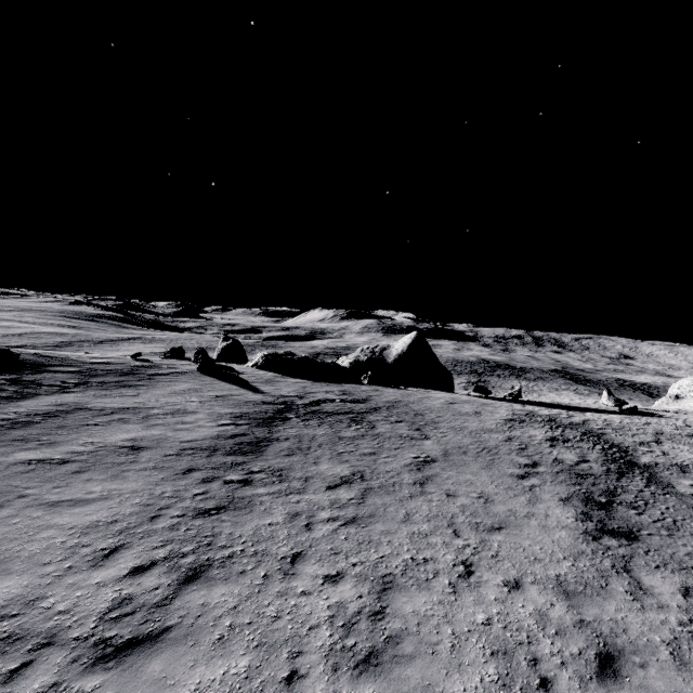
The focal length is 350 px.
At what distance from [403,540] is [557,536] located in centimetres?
462

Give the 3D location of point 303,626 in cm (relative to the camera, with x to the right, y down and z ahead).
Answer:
(-79, 515, 638)

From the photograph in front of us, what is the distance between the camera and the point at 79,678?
17.0 feet

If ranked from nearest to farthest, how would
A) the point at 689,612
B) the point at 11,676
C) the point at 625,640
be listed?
the point at 11,676 < the point at 625,640 < the point at 689,612

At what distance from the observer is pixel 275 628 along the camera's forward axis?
20.6ft

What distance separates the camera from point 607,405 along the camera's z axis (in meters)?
36.2

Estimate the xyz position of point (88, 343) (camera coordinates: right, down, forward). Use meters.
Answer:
(-52.03, -0.55, 69.81)

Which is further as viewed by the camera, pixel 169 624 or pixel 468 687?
pixel 169 624

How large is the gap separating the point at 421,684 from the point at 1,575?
8318 millimetres

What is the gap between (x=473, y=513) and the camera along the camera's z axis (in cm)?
1082

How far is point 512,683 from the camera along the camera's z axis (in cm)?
563

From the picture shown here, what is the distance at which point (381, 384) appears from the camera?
34469mm

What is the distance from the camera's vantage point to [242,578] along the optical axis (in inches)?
292

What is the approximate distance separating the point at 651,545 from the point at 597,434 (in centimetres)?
1295

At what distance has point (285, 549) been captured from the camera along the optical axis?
27.8 ft

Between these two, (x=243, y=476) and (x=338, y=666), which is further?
(x=243, y=476)

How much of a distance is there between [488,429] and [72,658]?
1933 cm

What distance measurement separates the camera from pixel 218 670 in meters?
5.46

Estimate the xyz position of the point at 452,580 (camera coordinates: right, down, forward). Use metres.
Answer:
(2.39, 5.31, 7.85)

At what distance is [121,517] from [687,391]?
65430mm

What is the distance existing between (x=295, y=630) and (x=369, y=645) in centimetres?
136

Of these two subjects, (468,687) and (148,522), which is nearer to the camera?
(468,687)

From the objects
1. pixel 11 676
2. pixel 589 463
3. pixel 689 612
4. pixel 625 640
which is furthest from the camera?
pixel 589 463
